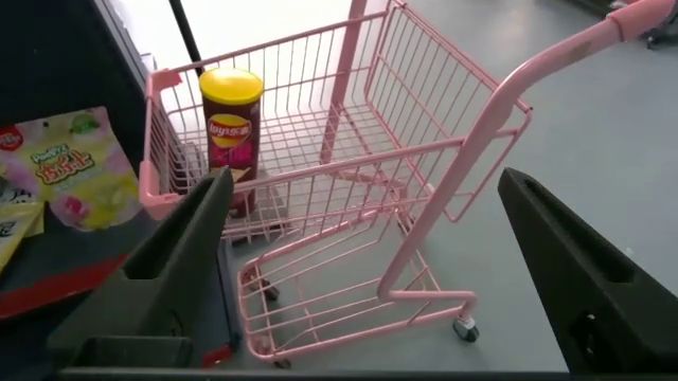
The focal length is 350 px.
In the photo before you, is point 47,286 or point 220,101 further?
point 47,286

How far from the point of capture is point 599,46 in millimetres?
352

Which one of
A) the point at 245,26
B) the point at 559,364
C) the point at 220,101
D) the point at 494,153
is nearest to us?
the point at 220,101

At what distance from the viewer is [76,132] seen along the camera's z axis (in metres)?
0.542

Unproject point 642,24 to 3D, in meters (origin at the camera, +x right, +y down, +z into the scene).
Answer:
(0.305, -0.166, 0.349)

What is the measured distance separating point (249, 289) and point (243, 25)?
1.899 m

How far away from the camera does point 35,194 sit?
0.559 meters

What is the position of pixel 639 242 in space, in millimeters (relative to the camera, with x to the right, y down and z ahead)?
(1068, 182, 1230)

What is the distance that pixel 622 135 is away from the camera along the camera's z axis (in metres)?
1.588

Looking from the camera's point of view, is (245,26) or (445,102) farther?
(245,26)

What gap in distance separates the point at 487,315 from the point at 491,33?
6.299 feet

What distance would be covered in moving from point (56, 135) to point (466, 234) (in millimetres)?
1130

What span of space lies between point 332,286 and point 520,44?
1.978 m

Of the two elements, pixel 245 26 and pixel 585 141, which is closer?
pixel 585 141

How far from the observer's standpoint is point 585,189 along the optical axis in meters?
1.393

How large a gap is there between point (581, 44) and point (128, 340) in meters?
0.437

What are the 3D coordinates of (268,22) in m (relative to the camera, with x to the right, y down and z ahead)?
(-0.452, -1.119, 2.312)

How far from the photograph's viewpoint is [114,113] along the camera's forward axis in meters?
0.713

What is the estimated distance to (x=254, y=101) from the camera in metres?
0.390

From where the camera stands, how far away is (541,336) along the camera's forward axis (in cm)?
99.3

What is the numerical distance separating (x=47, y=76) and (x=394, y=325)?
894 mm

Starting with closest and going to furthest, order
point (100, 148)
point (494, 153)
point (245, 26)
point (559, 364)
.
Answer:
point (100, 148)
point (559, 364)
point (494, 153)
point (245, 26)

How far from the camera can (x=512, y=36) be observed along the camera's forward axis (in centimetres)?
221.9
